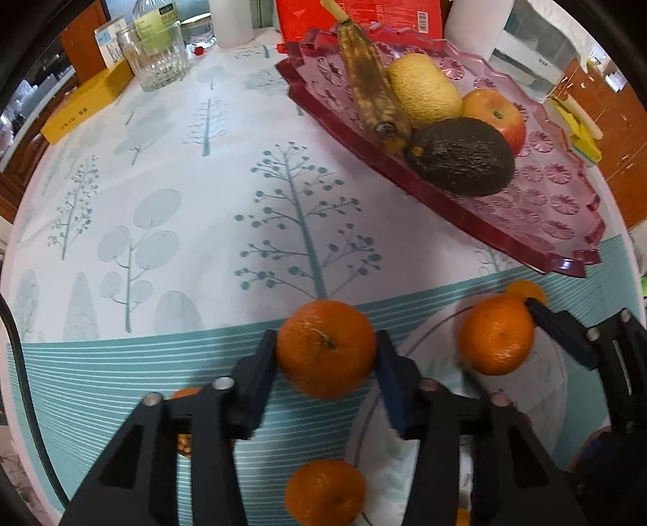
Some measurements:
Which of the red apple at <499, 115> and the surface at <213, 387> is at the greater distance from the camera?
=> The red apple at <499, 115> is deeper.
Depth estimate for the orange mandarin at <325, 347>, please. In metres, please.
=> Looks like 0.093 metres.
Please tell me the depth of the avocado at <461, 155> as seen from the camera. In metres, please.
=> Close to 0.120 metres.
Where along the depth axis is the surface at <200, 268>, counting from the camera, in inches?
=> Roughly 5.4 inches from the viewpoint.
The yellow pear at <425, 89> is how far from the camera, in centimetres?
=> That's 13.0 centimetres.
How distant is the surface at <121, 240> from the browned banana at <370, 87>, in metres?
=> Close to 0.209 metres.
